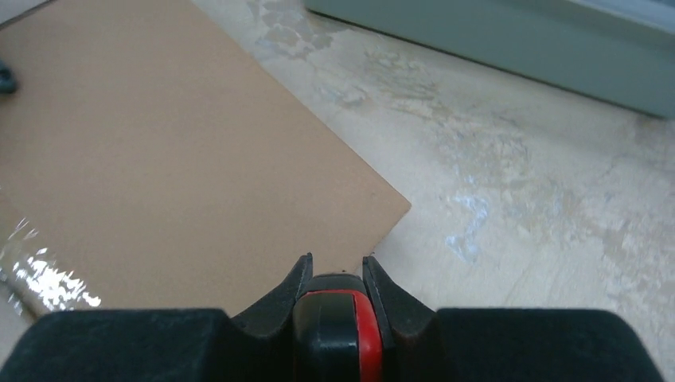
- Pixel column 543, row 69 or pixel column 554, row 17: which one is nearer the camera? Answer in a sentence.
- Of pixel column 543, row 69 and pixel column 554, row 17, the shallower in depth is pixel column 554, row 17.
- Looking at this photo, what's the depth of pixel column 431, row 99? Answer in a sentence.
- Pixel column 431, row 99 lies at roughly 0.317 m from the camera.
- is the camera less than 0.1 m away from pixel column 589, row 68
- No
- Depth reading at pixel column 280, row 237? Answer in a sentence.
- The distance from the camera to pixel column 280, row 237 is 0.199 m.
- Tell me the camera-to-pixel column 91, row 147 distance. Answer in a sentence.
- Seen from the camera, pixel column 91, row 147 lies at a depth of 0.201 m.
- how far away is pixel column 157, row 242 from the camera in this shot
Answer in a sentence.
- Along the camera's viewing axis, pixel column 157, row 242 is 0.191 m out.
